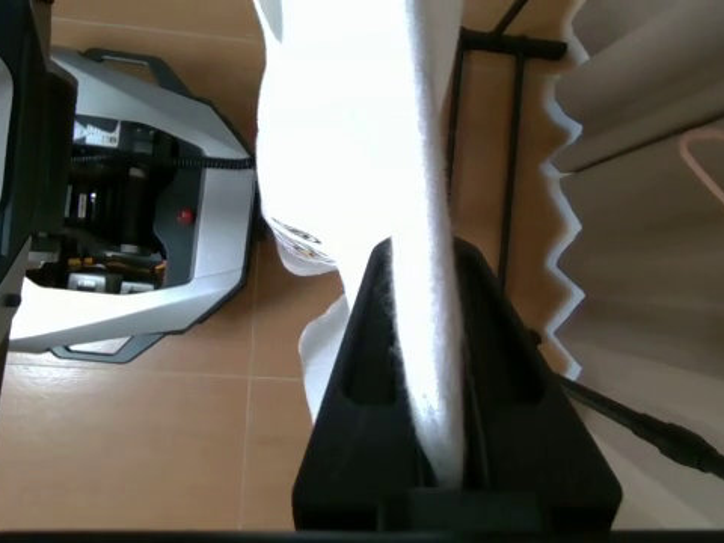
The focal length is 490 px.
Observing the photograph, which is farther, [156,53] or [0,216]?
[156,53]

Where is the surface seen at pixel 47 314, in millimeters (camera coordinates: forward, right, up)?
(989, -614, -84)

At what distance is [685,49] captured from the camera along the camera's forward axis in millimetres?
882

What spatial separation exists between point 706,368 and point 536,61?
2.812 ft

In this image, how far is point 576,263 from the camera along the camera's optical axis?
4.275 ft

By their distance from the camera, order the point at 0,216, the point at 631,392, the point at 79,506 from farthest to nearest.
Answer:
the point at 79,506, the point at 631,392, the point at 0,216

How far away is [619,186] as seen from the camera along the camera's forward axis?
1.103m

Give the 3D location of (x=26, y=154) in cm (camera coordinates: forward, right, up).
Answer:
(37.1, -24.5, 8.6)

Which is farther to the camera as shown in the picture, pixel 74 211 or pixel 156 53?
pixel 156 53

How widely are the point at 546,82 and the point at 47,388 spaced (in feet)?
5.035

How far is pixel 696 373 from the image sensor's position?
2.924 feet

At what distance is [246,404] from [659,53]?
126.6cm

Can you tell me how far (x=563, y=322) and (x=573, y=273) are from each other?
13.4 cm

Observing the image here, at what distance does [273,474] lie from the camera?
134.2cm

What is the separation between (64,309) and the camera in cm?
99.3

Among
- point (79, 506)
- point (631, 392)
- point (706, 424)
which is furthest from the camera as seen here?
point (79, 506)

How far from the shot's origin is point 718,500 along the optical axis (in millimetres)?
776

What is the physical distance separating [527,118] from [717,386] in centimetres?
77.7

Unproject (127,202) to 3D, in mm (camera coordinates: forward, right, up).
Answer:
(1018, -473, 139)

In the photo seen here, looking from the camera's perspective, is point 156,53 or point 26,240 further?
point 156,53

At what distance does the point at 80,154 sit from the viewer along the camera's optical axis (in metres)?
0.992

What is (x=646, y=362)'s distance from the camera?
1053mm

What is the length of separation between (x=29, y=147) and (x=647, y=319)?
1101 millimetres
